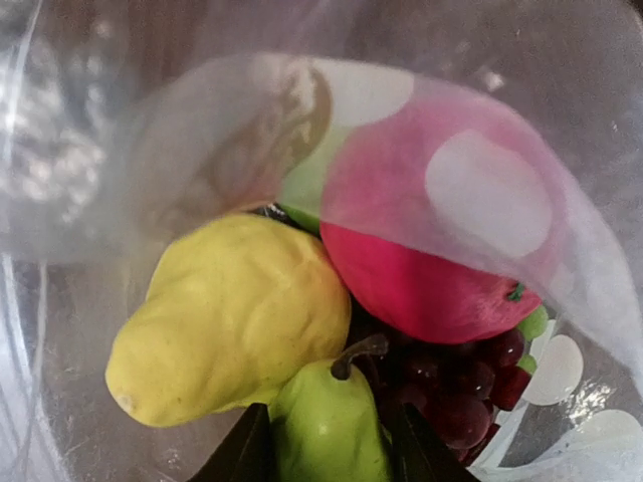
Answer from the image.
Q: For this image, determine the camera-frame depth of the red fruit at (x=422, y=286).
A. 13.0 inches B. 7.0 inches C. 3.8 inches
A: C
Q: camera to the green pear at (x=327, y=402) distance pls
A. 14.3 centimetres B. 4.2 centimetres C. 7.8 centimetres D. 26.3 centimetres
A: C
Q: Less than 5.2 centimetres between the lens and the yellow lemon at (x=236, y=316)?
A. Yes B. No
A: B
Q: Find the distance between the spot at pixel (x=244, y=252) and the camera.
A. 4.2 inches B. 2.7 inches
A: A
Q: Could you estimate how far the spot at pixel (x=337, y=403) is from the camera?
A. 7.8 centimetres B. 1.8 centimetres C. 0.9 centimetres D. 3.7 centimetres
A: A
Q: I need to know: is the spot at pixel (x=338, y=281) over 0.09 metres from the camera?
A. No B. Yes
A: B
